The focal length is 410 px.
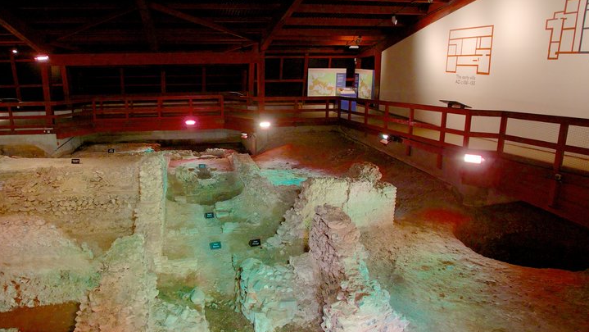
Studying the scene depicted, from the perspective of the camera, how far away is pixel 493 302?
22.8ft

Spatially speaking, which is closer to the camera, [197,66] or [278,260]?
[278,260]

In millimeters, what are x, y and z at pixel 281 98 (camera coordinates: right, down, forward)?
(-593, -2745, 16916)

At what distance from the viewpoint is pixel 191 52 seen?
16.7 meters

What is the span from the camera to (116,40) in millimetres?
15577

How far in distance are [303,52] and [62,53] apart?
1097 cm

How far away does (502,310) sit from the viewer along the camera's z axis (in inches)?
266

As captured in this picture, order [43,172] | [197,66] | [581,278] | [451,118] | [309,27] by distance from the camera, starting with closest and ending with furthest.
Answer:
[581,278] < [43,172] < [451,118] < [309,27] < [197,66]

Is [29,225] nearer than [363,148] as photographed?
Yes

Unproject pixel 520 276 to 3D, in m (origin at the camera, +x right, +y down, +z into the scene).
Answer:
(3.97, 1.98, 7.70)

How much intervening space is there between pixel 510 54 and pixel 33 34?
15089 mm

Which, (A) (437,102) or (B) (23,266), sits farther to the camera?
(A) (437,102)

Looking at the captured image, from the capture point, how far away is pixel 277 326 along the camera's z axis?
6.69 meters

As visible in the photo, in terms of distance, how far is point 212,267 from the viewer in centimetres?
818

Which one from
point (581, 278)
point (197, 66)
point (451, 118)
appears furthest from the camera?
point (197, 66)

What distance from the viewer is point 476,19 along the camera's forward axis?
12.8 meters

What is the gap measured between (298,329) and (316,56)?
54.0 feet

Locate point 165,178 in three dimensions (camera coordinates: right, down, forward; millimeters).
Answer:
(-3681, 351, 11284)

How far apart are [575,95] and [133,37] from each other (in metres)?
14.1

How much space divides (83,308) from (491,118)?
36.1ft

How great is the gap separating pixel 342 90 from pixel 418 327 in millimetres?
13018

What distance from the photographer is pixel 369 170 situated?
10.2m

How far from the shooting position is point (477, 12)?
12752 mm
